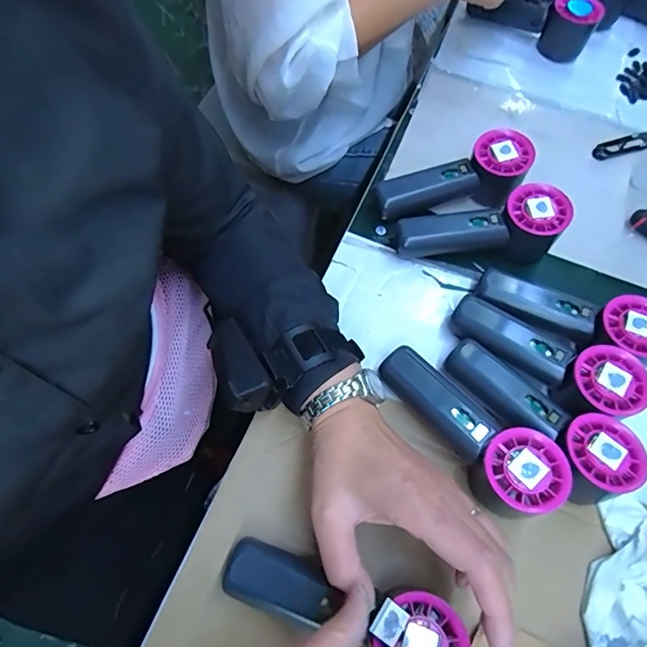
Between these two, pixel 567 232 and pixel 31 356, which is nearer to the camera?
pixel 31 356

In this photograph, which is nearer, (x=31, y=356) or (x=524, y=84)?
(x=31, y=356)

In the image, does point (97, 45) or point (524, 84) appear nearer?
point (97, 45)

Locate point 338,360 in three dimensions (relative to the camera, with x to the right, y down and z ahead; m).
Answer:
(0.011, 0.027, 0.331)

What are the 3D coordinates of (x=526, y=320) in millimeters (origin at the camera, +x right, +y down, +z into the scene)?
(176, -3, 389)

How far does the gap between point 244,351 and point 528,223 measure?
277 millimetres

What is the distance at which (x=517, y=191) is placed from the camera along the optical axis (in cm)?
42.5

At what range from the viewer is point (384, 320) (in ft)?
1.352

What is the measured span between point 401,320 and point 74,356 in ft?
0.885

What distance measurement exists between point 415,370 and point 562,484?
12.7 cm

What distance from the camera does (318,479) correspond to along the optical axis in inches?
11.21

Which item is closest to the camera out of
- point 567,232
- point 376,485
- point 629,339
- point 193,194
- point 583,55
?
point 376,485

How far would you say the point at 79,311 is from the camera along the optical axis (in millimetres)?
222

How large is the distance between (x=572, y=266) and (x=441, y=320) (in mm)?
156

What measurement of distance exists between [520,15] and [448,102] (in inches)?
7.15

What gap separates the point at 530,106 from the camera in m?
0.545

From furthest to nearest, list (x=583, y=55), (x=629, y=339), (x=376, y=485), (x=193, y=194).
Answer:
1. (x=583, y=55)
2. (x=629, y=339)
3. (x=193, y=194)
4. (x=376, y=485)

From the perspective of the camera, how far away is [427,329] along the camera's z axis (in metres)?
0.410

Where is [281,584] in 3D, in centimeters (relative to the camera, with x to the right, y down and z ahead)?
(-2.8, 17.0, 29.3)

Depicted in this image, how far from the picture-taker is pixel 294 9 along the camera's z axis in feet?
1.390

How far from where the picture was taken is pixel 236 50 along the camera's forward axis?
1.653ft

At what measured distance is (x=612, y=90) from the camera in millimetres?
571

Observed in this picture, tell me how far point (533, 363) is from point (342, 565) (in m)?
0.224
